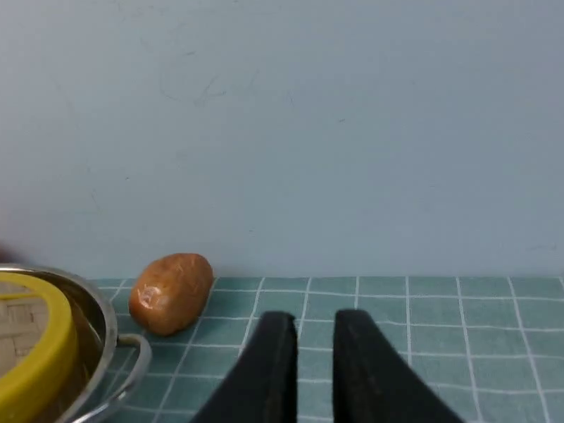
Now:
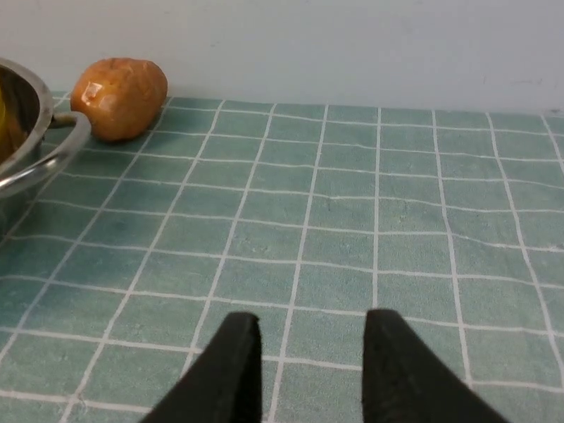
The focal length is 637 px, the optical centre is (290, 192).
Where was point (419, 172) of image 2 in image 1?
[448, 350]
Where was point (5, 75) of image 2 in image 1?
[73, 291]
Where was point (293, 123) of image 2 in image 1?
[327, 299]
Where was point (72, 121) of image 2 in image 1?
[135, 343]
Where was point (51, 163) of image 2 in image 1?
[122, 396]
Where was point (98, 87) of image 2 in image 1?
[154, 291]
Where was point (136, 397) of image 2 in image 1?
out of view
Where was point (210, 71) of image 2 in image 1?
[249, 253]
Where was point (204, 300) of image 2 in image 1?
out of view
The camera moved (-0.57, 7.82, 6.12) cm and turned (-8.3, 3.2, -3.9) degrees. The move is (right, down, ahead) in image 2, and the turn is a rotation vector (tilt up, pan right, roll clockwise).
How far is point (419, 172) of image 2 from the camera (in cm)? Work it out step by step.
Same point in image 1: (448, 350)
Lens distortion: small
With the camera's turn undone = (448, 350) rotated by (8.3, -3.2, 3.9) degrees = (400, 262)
Parallax in y = 262 - 172 = 90 px
Pixels from centre = 262 - 192 = 70 px
Depth = (focal length · move down - pixels from centre · move ahead) / parallax = (637 · 7.82 - 70 · 6.12) / 90 = (4981.34 - 428.4) / 90 = 4552.94 / 90 = 50.6 cm
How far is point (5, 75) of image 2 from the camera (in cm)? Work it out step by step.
Same point in image 1: (73, 291)
Lens distortion: small
With the camera's turn undone = (73, 291) rotated by (8.3, -3.2, 3.9) degrees = (32, 183)
Parallax in y = 183 - 75 = 108 px
Pixels from centre = 183 - 192 = -9 px
Depth = (focal length · move down - pixels from centre · move ahead) / parallax = (637 · 7.82 - (-9) · 6.12) / 108 = (4981.34 - (-55.08)) / 108 = 5036.42 / 108 = 46.6 cm
